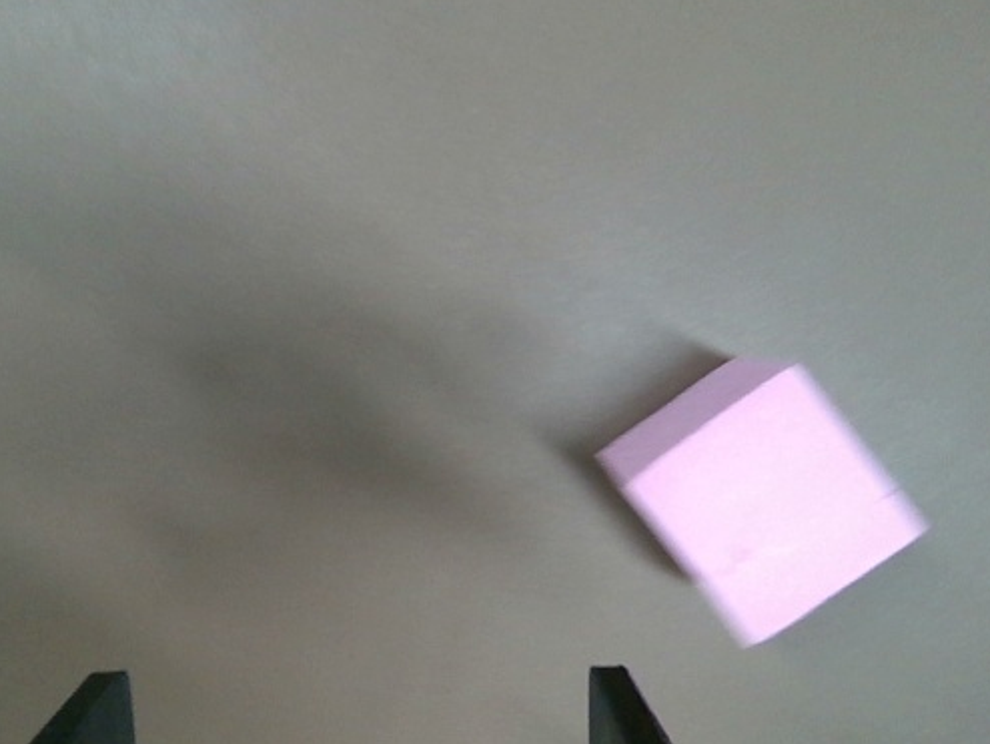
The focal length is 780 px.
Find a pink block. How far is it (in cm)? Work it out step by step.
Position in the image: (750, 476)
Opposite edges: (677, 559), (847, 425)
Apparent size = √((847 - 677)² + (559 - 425)²) = 216 px
Actual size ≈ 6.4 cm
Distance = focal length × actual size / apparent size = 780 × 6.4 / 216 = 23.1 cm
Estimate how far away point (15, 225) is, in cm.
30.5
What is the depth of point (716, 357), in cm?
28.1
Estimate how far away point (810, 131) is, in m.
0.271
